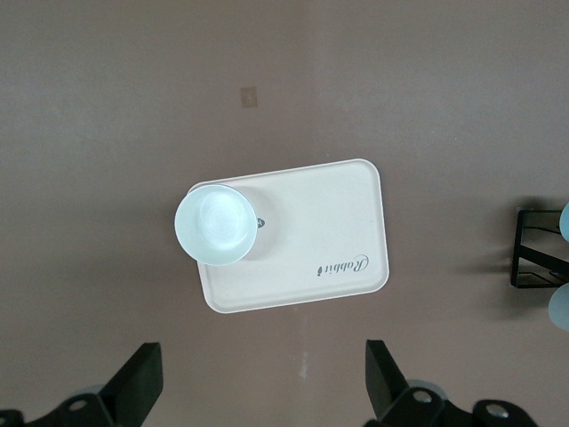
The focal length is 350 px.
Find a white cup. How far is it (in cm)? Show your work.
Pixel: (213, 224)
Endpoints: (174, 225), (257, 225)
Size in the image = 257 - 174 = 83 px
Real size ~ 12.1 cm
Distance from the camera = focal length * real size / size in the image = 350 * 12.1 / 83 = 51.0 cm
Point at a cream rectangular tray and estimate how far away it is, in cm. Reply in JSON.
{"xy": [329, 231], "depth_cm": 55.8}
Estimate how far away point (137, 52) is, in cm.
51.2
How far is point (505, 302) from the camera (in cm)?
58.5
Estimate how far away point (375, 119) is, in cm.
53.1
